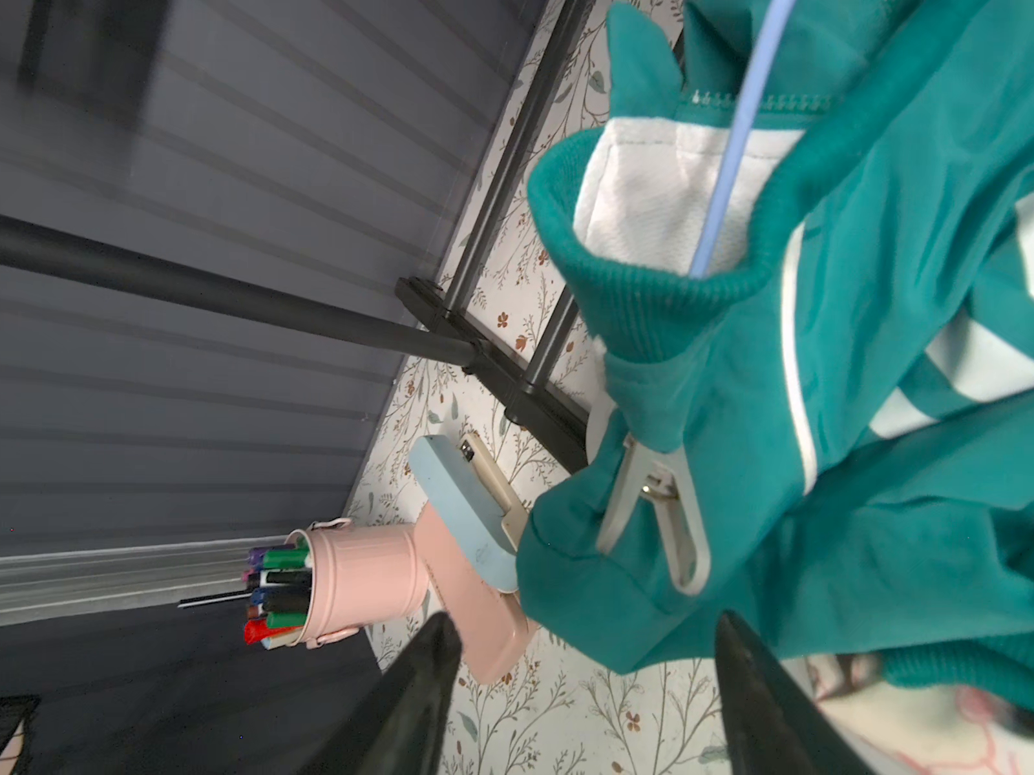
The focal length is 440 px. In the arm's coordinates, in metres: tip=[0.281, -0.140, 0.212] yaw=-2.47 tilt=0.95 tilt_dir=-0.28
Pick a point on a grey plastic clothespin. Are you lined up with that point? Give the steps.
Grey plastic clothespin: at (672, 496)
Spot straight below the gripper: (683, 597)
Offset right in the image ≈ 0.004 m
Offset up in the image ≈ 0.027 m
Image right, in the arm's axes = (cos(yaw), sin(yaw)) = (cos(-2.47), sin(-2.47)) = (-0.783, -0.622)
Image up, in the arm's axes = (-sin(yaw), cos(yaw)) = (0.622, -0.783)
Move = offset right × image right + offset up × image up = 0.004 × (-0.783, -0.622) + 0.027 × (0.622, -0.783) = (0.014, -0.024) m
Target = tip + move = (0.281, -0.140) + (0.014, -0.024) = (0.295, -0.164) m
Length of the move = √(0.014² + (-0.024)²) = 0.028 m
Lined up (within 0.02 m)? 0.028 ≥ 0.02, so no
